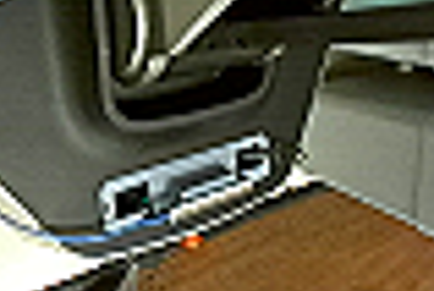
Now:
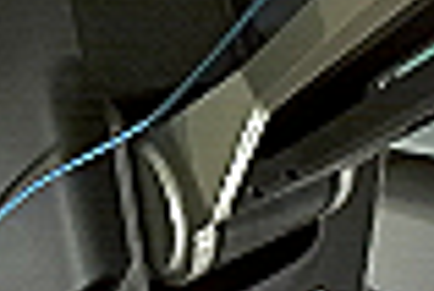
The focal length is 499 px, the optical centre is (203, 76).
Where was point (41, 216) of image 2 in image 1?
[24, 16]
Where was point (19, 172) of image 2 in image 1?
out of view
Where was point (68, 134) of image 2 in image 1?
out of view
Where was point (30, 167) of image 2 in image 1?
out of view
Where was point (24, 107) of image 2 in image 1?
out of view
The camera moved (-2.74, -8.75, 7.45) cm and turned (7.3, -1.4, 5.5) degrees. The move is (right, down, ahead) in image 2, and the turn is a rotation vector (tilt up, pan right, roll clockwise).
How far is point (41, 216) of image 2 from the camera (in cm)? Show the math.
Same point in image 1: (24, 16)
Lens distortion: small
With the camera's turn undone = (24, 16) rotated by (-7.3, 1.4, -5.5) degrees = (37, 97)
Parallax in y = 97 - 216 = -119 px
Pixels from centre = 97 - 76 = 21 px
Depth = (focal length * move down - pixels from centre * move ahead) / parallax = (499 * (-8.75) - 21 * 7.45) / (-119) = (-4366.25 - 156.45) / (-119) = -4522.7 / (-119) = 38.0 cm
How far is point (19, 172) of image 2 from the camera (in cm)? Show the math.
Same point in image 1: out of view, so can't triangulate
Depth ≈ 37.2 cm
